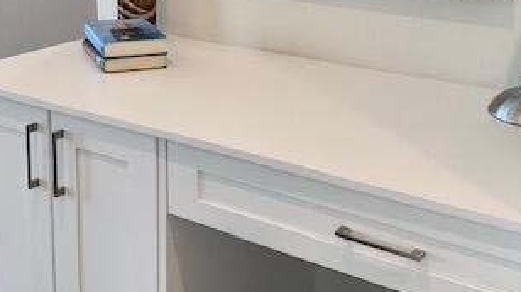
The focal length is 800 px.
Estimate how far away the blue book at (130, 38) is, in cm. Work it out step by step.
Edge pixels: (84, 39), (165, 36)
True size ≈ 19.0 cm
Size in pixels = √((165 - 84)² + (39 - 36)²) = 81 px
Distance = focal length · true size / size in pixels = 800 · 19.0 / 81 = 187.7 cm
